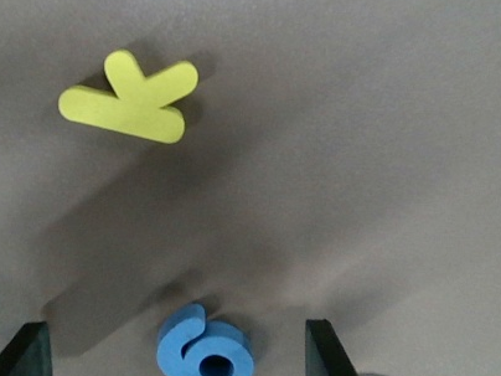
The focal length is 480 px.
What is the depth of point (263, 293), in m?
0.15
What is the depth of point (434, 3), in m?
0.13
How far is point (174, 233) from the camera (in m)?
0.14
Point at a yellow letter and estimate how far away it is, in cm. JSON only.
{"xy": [130, 99], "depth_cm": 12.4}
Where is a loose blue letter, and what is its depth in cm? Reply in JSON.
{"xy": [205, 358], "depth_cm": 14.9}
